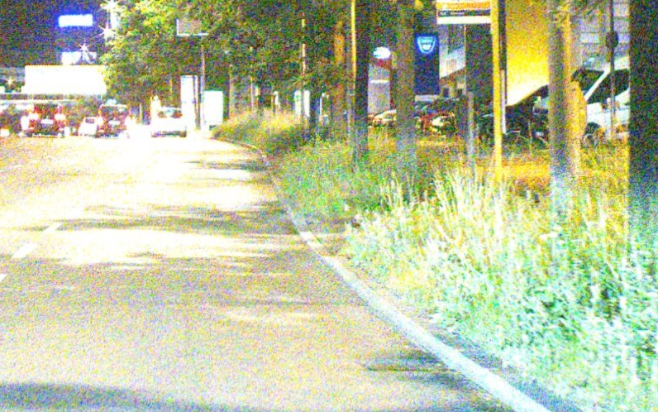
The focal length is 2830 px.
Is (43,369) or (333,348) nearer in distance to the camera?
(43,369)

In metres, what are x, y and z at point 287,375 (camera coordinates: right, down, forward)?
(-0.25, 1.00, 16.89)

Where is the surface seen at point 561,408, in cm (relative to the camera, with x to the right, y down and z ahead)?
(114, 99, 1405)

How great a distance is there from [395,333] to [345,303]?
312 centimetres

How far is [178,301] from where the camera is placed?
23.0 meters

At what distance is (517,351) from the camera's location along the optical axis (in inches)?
656

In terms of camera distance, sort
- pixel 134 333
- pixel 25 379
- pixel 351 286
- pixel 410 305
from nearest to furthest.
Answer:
pixel 25 379 < pixel 134 333 < pixel 410 305 < pixel 351 286

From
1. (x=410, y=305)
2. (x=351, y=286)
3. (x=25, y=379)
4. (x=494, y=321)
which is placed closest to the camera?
(x=25, y=379)

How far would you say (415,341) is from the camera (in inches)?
759

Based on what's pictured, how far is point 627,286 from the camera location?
1783 cm

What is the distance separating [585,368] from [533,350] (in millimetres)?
1463

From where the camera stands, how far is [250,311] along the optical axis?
22189mm

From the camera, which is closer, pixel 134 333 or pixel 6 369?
pixel 6 369

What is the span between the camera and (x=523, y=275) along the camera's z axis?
61.2 ft

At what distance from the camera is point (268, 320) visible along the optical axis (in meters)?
21.0

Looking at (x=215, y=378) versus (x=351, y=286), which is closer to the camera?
(x=215, y=378)

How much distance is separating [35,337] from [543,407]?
19.1ft

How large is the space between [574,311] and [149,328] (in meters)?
4.41

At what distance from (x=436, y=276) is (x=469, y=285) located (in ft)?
6.18

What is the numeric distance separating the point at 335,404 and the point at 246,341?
384cm

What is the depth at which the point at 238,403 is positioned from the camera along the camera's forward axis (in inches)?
598

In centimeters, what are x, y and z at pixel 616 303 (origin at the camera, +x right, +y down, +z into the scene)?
(165, 55, 1640)

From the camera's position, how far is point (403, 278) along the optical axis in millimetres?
23756
